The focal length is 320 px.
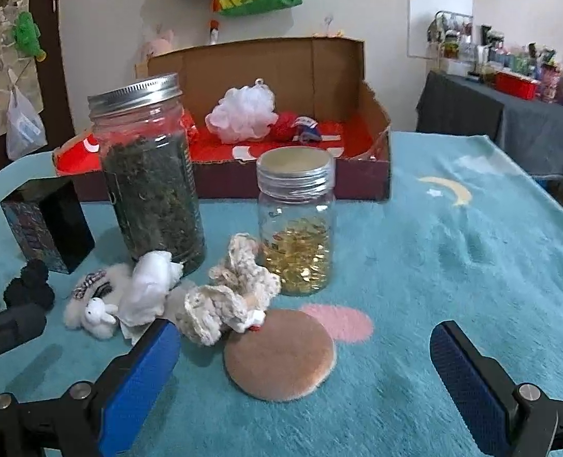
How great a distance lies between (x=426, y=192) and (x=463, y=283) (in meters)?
0.132

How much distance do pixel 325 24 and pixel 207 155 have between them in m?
1.082

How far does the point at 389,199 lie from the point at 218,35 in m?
1.286

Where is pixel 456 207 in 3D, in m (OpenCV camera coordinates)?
(0.159, -0.020, 0.260)

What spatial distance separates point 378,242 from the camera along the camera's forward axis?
0.739ft

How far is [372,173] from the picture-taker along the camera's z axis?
10.04 inches

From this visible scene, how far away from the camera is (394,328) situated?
6.23 inches

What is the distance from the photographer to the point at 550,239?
20.7 cm

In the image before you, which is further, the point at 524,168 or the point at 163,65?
the point at 524,168

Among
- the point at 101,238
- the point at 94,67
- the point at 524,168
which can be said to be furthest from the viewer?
the point at 94,67

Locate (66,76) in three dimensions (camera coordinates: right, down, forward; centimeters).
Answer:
(-122.7, -85.2, 134.4)

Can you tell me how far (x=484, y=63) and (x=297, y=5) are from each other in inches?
29.67

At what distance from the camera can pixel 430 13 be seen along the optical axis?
1002 millimetres

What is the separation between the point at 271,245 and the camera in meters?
0.177

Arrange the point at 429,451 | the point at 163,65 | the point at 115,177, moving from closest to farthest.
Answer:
the point at 429,451 → the point at 115,177 → the point at 163,65

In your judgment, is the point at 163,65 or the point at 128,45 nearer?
the point at 163,65

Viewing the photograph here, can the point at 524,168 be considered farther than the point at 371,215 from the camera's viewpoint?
Yes

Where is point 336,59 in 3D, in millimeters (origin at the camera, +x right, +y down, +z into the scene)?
(79, -256, 430)

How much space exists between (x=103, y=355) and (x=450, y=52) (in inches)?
56.48

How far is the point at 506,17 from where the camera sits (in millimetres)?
910

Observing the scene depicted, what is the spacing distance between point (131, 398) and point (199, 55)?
1.663ft

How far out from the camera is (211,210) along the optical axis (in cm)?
28.0

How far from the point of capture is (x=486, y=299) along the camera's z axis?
16.4 cm
